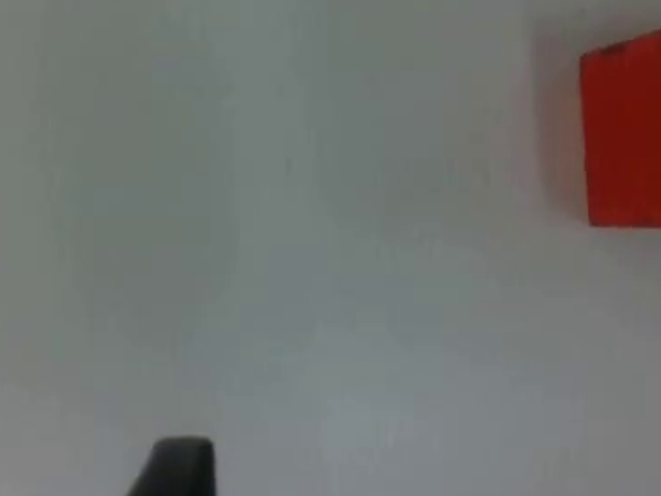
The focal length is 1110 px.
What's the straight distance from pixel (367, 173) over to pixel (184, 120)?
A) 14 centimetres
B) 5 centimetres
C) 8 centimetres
B
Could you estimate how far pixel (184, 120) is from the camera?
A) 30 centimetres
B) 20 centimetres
A
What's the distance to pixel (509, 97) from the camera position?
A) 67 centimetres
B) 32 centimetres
B
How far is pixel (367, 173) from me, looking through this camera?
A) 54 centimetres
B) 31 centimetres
B
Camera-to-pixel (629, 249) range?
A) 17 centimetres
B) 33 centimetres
B
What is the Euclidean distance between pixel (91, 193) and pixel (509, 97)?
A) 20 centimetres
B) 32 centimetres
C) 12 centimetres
C
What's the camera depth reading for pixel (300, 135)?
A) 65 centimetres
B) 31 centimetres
B
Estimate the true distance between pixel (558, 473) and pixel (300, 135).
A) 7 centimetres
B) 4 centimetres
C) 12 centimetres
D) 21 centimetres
C
